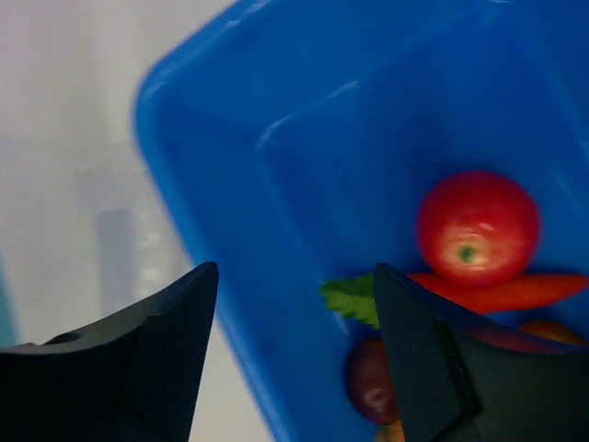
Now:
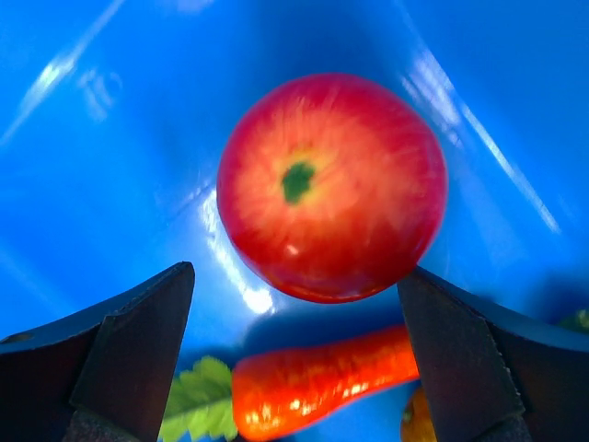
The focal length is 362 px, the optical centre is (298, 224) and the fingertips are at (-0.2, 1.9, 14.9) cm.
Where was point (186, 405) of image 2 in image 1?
[360, 292]
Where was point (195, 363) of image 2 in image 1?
[366, 274]
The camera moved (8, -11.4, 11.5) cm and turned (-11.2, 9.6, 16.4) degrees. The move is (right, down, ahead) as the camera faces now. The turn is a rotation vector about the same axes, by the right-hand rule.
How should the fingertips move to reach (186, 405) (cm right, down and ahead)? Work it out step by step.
In image 1: (360, 292)
Lens distortion: small
Corrected for the turn = (360, 292) rotated by (11.2, -9.6, -16.4) degrees = (305, 210)
Disparity in y = 210 - 405 = -195 px
Pixels from centre = 210 - 224 = -14 px
Depth = (focal length × move down - pixels from centre × move ahead) / disparity = (362 × (-11.4) - (-14) × 11.5) / (-195) = (-4126.8 - (-161)) / (-195) = -3965.8 / (-195) = 20.3 cm
Right of the camera = (x - centre x) × depth / focal length = (186 - 298) × 20.3 / 362 = -6.3 cm
Down from the camera = (y - centre y) × depth / focal length = (405 - 224) × 20.3 / 362 = 10.2 cm
From the fingertips = (right, down, depth) - fingertips = (-6.3, 10.2, 20.3) - (-0.2, 1.9, 14.9) = (-6.1, 8.3, 5.4) cm
If I closed now, would that point be between the fingertips? no
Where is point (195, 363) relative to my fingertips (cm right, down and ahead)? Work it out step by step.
In image 1: (366, 274)
Lens distortion: small
Corrected for the turn = (366, 274) rotated by (11.2, -9.6, -16.4) degrees = (306, 191)
Disparity in y = 191 - 363 = -172 px
Pixels from centre = 191 - 224 = -33 px
Depth = (focal length × move down - pixels from centre × move ahead) / disparity = (362 × (-11.4) - (-33) × 11.5) / (-172) = (-4126.8 - (-379.5)) / (-172) = -3747.3 / (-172) = 21.8 cm
Right of the camera = (x - centre x) × depth / focal length = (195 - 298) × 21.8 / 362 = -6.2 cm
Down from the camera = (y - centre y) × depth / focal length = (363 - 224) × 21.8 / 362 = 8.4 cm
From the fingertips = (right, down, depth) - fingertips = (-6.2, 8.4, 21.8) - (-0.2, 1.9, 14.9) = (-6.0, 6.5, 6.9) cm
If I closed now, would that point be between the fingertips? no
